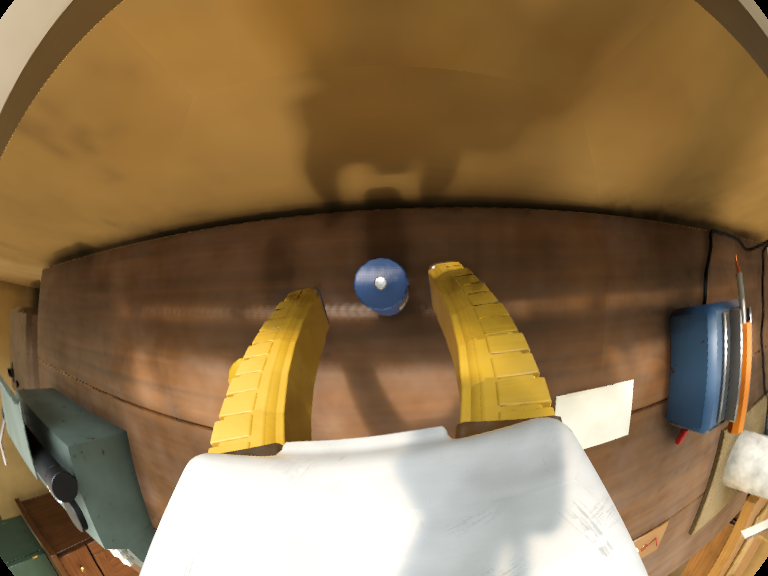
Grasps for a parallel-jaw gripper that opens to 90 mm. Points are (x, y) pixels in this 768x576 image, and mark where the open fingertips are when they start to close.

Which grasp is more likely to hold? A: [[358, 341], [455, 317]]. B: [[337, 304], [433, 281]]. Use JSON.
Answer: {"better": "B", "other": "slips"}

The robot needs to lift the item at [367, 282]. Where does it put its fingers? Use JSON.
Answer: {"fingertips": [[350, 308], [418, 271]]}

